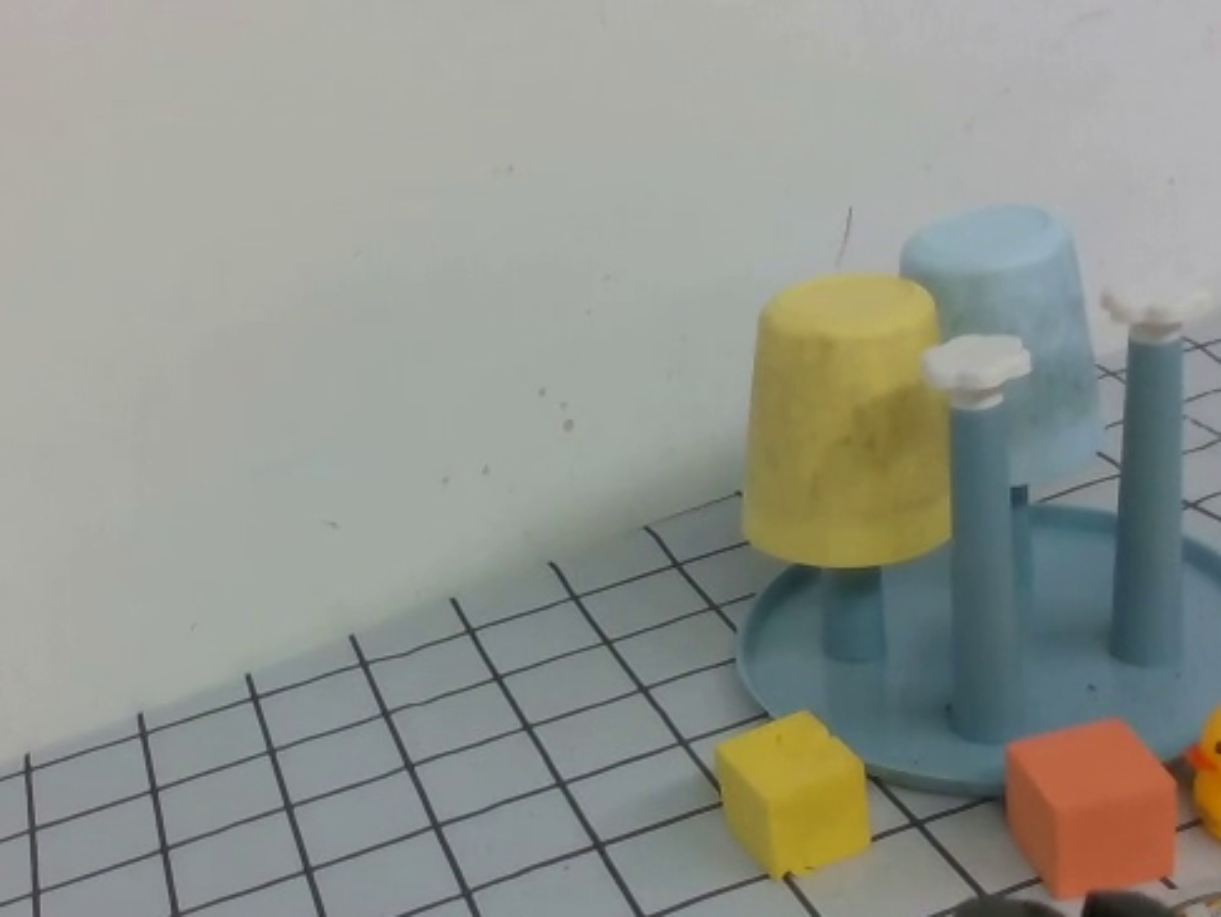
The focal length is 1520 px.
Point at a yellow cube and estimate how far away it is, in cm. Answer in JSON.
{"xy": [787, 777], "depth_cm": 47.5}
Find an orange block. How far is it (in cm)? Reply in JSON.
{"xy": [1089, 790], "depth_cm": 44.5}
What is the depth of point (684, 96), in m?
0.619
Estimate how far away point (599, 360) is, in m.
0.659
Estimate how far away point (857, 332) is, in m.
0.496
